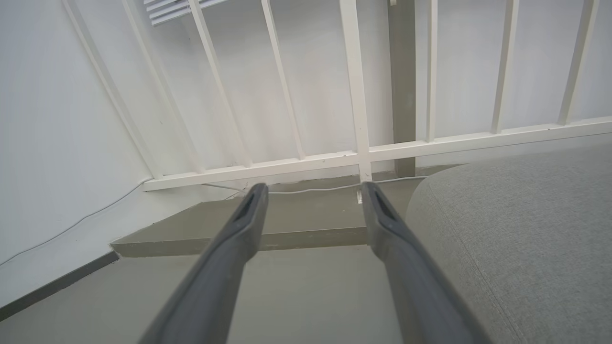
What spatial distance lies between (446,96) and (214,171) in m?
0.874

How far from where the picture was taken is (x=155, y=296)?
0.717m

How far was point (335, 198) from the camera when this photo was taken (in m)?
0.876

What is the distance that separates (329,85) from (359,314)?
2.480 ft

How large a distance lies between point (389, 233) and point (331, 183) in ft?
2.955

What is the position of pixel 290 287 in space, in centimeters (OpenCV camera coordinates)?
(-4.1, 32.5, 65.0)

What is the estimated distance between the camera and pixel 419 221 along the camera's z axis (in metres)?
0.401

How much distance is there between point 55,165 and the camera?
73.7 centimetres

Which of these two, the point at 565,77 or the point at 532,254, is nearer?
the point at 532,254

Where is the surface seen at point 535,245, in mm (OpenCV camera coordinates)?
(245, 79, 240)

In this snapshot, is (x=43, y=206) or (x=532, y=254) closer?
(x=532, y=254)

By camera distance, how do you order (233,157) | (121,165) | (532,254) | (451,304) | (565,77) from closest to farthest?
(451,304)
(532,254)
(565,77)
(121,165)
(233,157)

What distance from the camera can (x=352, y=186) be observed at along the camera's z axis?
92.1cm

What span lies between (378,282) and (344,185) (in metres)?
0.407

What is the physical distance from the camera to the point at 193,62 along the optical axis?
0.911 meters

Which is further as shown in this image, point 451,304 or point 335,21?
point 335,21

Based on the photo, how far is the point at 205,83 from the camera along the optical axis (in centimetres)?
94.6

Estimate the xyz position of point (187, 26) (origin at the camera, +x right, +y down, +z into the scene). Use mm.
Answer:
(-442, -547, 858)

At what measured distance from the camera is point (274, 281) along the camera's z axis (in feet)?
2.238

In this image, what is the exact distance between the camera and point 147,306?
69.5 cm

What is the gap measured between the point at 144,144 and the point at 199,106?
26.1 centimetres

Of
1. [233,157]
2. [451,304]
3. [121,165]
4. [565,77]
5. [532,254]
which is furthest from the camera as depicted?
[233,157]

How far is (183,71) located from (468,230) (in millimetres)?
1026
